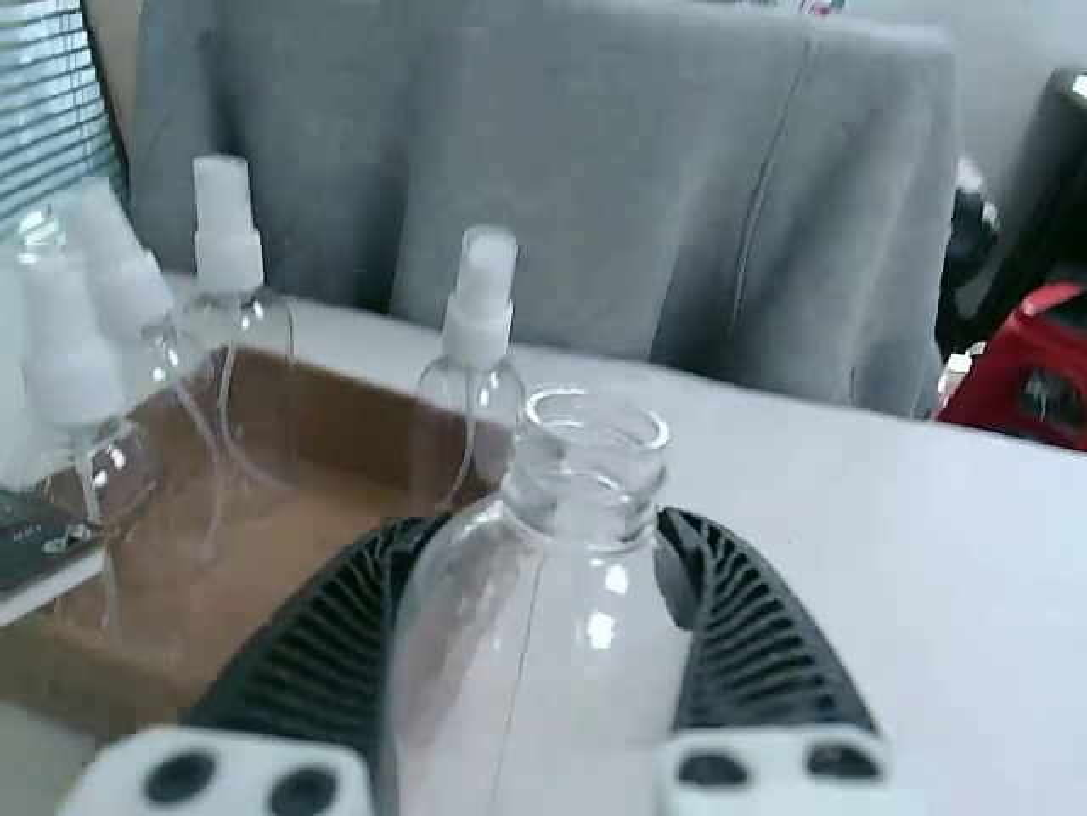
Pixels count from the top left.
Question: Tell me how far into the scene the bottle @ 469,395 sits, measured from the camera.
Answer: Estimated at 10.9 inches.

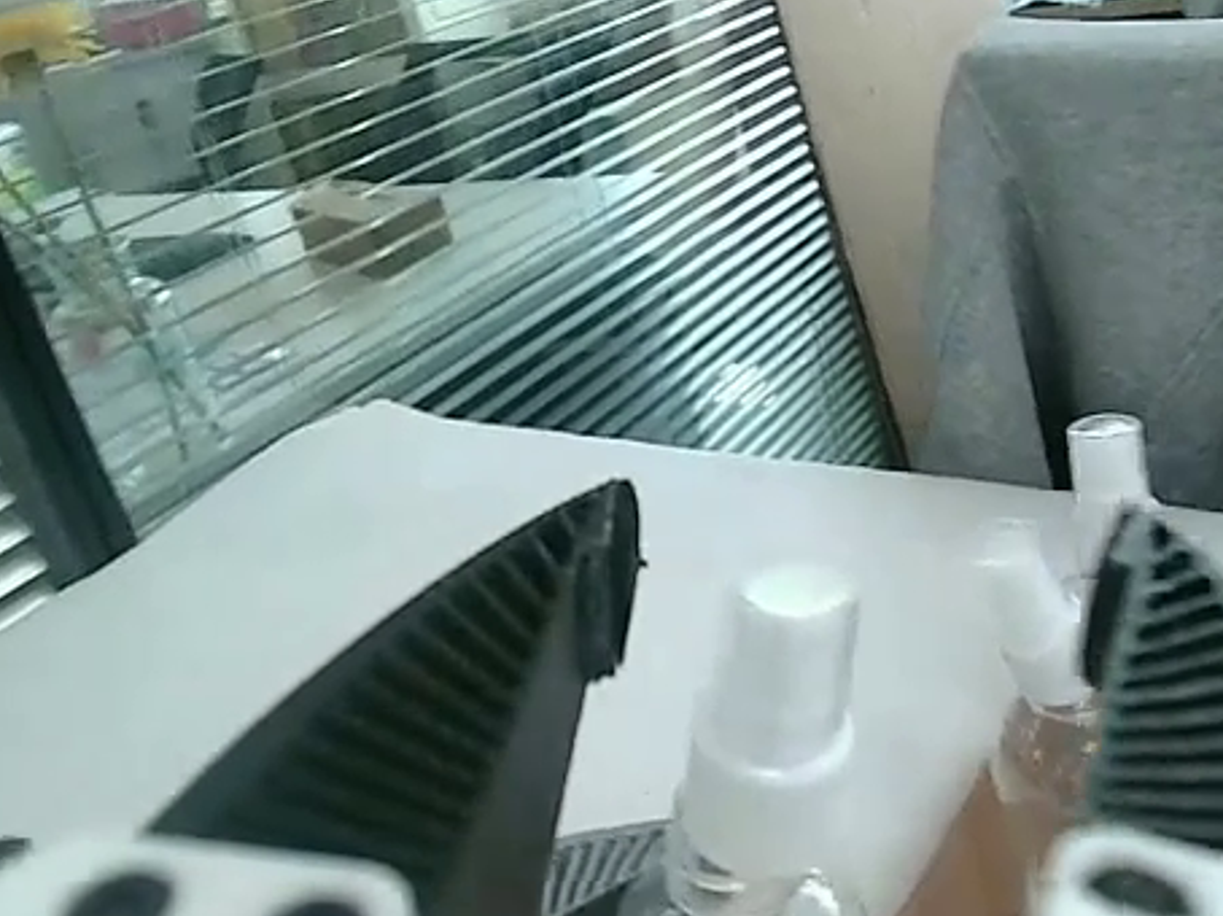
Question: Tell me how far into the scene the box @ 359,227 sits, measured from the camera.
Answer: Estimated at 37.7 inches.

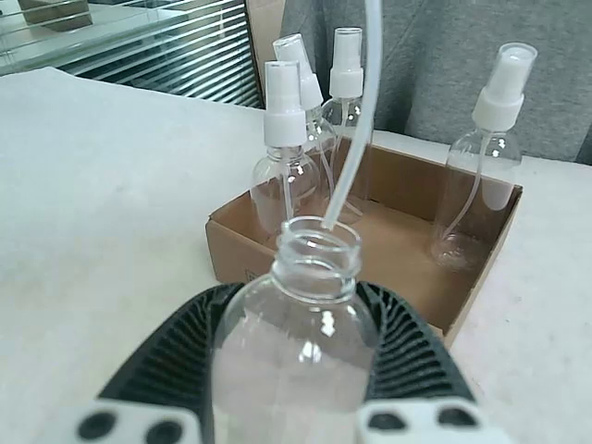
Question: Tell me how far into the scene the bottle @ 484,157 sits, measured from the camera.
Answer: Estimated at 9.9 inches.

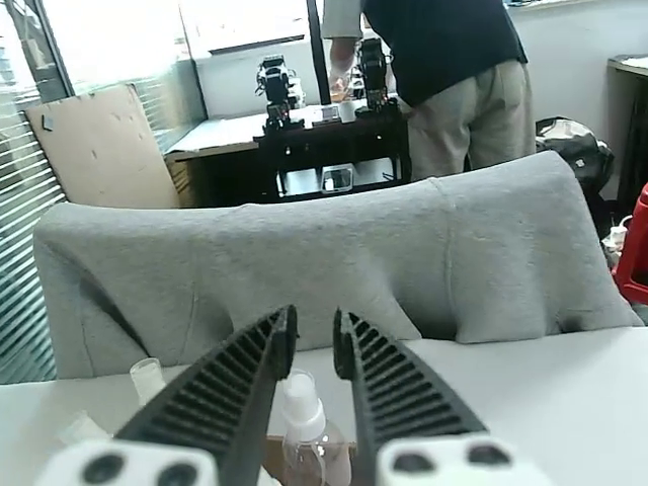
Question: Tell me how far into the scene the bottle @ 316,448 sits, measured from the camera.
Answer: Estimated at 10.5 inches.

